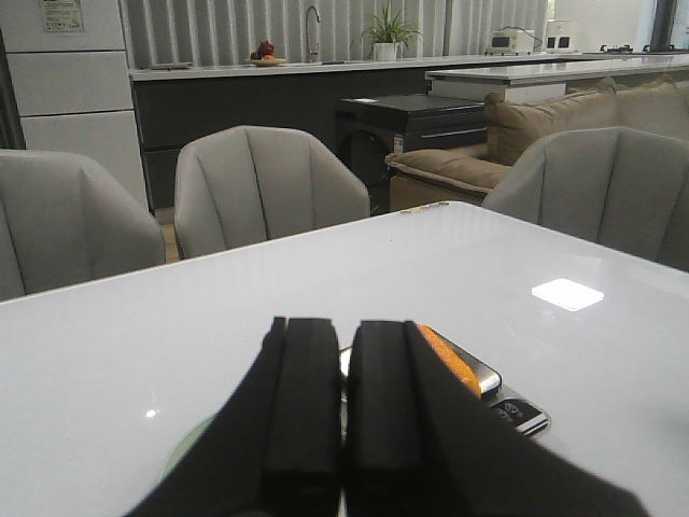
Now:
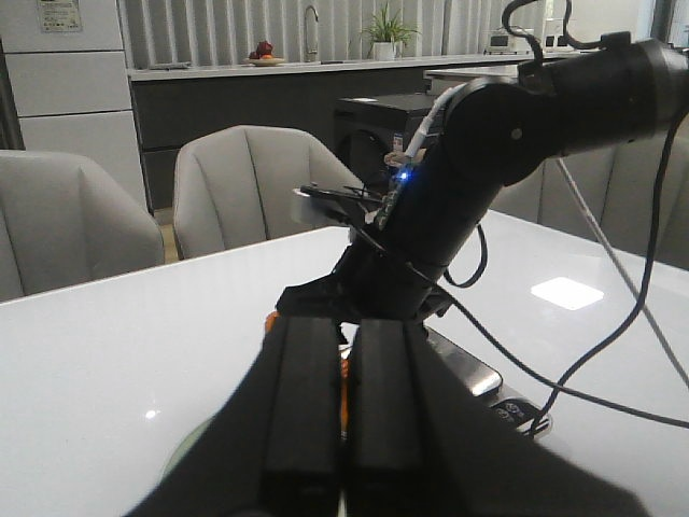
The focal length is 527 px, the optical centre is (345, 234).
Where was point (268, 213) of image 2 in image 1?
[269, 214]
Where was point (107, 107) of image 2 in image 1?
[108, 106]
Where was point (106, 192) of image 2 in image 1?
[107, 191]
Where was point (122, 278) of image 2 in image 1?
[122, 277]
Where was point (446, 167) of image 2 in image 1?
moved
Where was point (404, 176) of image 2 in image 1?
moved
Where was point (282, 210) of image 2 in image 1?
[283, 210]
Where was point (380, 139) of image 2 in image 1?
[381, 140]
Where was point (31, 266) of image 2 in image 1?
[32, 265]
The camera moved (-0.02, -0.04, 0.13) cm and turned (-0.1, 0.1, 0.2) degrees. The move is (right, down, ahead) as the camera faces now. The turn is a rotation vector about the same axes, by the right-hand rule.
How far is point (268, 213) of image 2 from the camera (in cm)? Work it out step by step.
In image 1: (269, 214)
Lens distortion: small
Corrected for the turn = (269, 214) rotated by (0.1, -0.1, -0.2) degrees = (268, 213)
Disparity in x = 268 − 268 = 0 px, too small to triangulate
Depth ≈ 130.4 cm
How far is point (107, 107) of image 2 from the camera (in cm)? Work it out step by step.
In image 1: (108, 106)
Lens distortion: small
Corrected for the turn = (108, 106) rotated by (0.1, -0.1, -0.2) degrees = (106, 106)
Disparity in x = 106 − 107 = -1 px, too small to triangulate
Depth ≈ 292.5 cm
